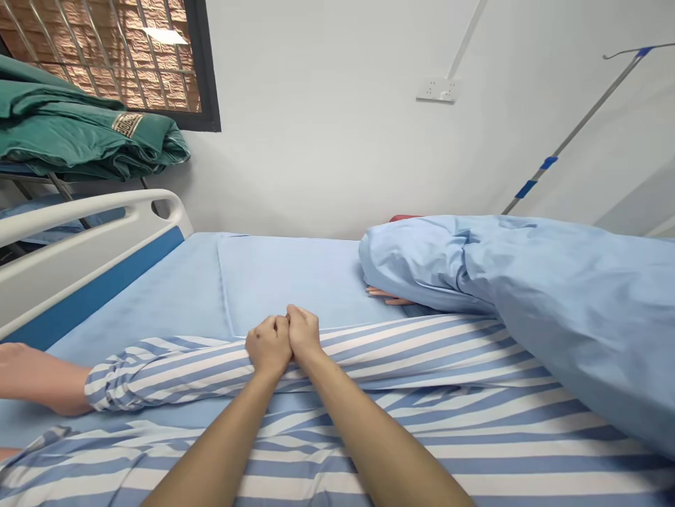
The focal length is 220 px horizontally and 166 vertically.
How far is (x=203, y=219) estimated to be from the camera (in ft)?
3.711

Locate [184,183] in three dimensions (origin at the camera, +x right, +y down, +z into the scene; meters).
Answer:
(-0.830, -0.503, 1.064)

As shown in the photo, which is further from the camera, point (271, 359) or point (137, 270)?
point (137, 270)

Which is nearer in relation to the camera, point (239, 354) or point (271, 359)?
point (271, 359)

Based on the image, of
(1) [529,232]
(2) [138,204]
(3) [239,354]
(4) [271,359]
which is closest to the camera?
(4) [271,359]

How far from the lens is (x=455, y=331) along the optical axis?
1.440ft

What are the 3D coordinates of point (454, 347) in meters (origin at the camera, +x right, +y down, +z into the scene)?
(0.194, 0.212, 0.410)

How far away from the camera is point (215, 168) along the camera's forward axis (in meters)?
1.065

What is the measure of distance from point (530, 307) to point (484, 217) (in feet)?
1.089

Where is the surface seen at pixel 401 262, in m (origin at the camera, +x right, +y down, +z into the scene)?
(0.142, 0.026, 0.532)

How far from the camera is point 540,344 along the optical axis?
1.138ft

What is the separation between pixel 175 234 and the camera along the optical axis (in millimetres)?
721

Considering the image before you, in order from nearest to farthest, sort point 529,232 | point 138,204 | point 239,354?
point 239,354
point 529,232
point 138,204

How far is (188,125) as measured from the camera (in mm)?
920

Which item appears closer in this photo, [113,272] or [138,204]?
[113,272]

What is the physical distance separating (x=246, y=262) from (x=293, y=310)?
0.406 meters

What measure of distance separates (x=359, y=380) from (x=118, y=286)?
631mm

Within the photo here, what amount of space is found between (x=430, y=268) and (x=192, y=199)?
123.8cm

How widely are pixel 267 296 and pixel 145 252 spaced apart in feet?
1.363

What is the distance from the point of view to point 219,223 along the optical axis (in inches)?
44.70

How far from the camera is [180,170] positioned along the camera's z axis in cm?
103.6

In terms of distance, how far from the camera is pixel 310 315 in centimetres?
36.5

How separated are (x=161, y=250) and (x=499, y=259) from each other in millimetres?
884
